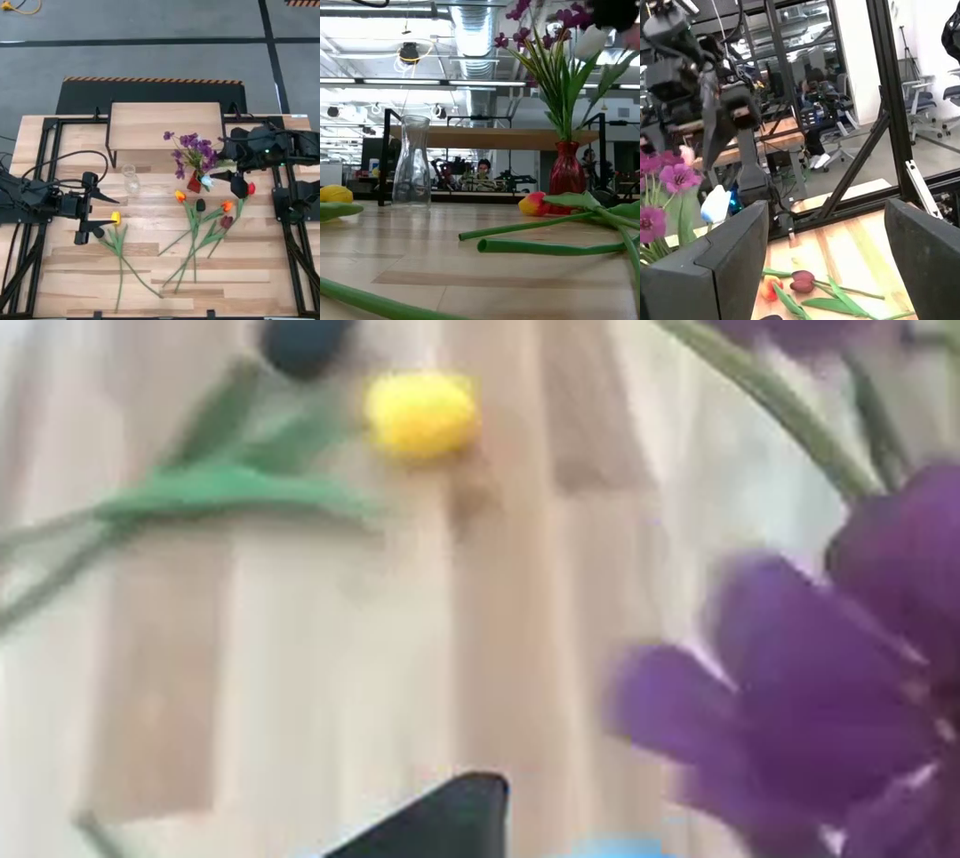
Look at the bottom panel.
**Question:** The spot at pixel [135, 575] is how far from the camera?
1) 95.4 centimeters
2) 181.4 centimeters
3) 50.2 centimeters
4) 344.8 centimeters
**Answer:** 3)

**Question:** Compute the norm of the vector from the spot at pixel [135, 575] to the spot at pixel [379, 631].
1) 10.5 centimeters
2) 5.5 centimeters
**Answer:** 1)

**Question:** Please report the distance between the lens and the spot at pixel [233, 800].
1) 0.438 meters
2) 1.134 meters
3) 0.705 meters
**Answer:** 1)

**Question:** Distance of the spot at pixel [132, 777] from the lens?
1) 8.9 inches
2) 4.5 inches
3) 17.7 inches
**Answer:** 3)

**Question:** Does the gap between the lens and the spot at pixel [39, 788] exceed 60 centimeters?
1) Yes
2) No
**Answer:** 2)

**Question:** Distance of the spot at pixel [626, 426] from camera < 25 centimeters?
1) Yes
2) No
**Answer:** 2)

